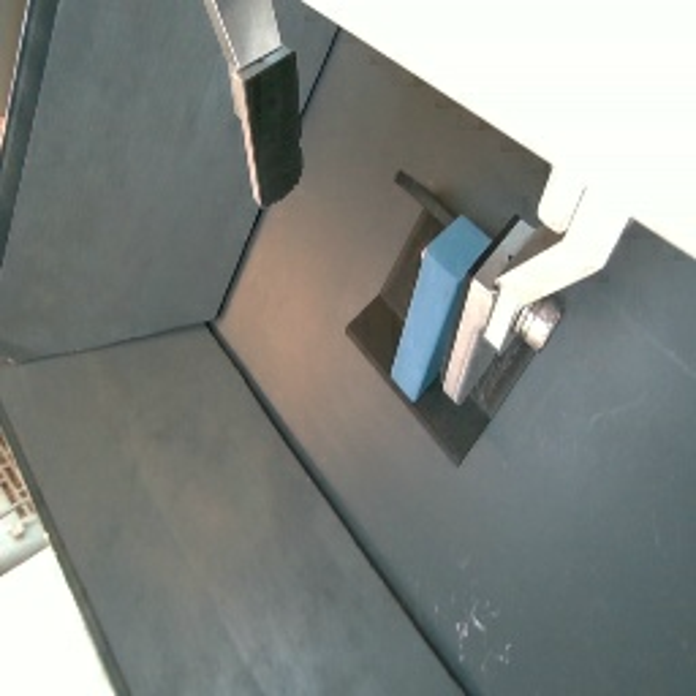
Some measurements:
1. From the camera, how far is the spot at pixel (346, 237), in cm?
38.4
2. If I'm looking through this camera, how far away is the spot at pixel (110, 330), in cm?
45.5
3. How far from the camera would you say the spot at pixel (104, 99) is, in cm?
37.0
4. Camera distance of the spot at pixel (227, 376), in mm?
448
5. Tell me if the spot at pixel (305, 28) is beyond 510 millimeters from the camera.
No.
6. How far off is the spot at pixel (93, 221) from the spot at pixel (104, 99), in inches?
3.5
